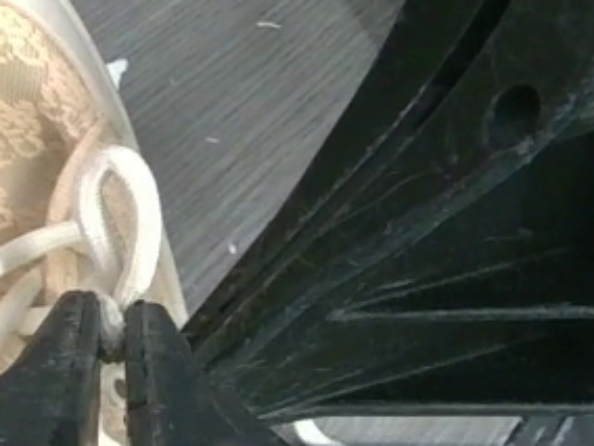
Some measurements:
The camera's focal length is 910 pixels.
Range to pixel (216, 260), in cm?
Around 27.0 centimeters
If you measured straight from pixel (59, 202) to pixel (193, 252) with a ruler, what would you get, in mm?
Around 85 millimeters
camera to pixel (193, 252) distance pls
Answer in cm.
Around 26.4 centimeters
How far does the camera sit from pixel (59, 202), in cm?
Around 18.1 centimeters
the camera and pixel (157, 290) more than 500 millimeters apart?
No
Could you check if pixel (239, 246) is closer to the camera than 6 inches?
No
